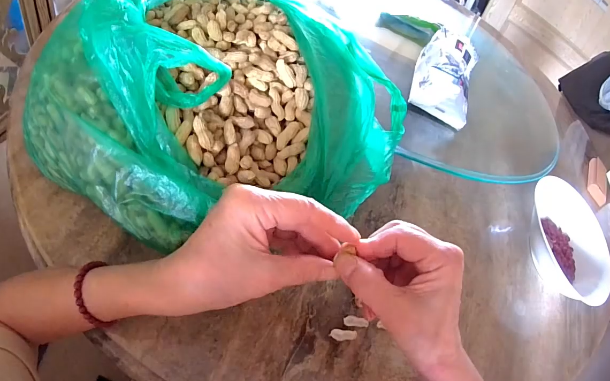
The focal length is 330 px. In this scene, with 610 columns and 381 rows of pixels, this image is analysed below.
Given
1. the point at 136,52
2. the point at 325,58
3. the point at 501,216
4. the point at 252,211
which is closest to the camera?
the point at 252,211

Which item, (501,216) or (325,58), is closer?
(325,58)

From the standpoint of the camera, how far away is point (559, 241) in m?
0.388

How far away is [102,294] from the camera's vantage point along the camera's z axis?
18.1 centimetres

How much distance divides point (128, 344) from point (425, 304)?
0.769ft

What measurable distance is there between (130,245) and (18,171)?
0.193m

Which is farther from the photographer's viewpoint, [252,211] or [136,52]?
[136,52]

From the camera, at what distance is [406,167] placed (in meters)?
0.421

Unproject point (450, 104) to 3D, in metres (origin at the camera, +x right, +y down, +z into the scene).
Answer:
(0.199, -0.117, 0.405)

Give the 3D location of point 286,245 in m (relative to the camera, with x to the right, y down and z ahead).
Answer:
(-0.013, 0.040, 0.239)

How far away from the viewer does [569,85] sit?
1.018 metres

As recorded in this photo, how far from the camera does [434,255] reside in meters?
0.194

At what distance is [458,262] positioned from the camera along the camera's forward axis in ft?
0.637

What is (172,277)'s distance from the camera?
0.182 metres

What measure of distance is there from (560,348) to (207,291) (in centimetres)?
45.6

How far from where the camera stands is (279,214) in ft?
0.616

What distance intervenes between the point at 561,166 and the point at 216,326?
73.5 cm

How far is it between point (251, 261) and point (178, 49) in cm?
15.6

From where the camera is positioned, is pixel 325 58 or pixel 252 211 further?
pixel 325 58

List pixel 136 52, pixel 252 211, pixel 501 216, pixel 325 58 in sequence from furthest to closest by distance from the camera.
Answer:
1. pixel 501 216
2. pixel 325 58
3. pixel 136 52
4. pixel 252 211

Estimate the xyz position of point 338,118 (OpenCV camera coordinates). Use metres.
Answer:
(0.031, -0.066, 0.299)

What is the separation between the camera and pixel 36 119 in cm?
22.9

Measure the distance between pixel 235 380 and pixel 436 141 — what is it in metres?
0.406
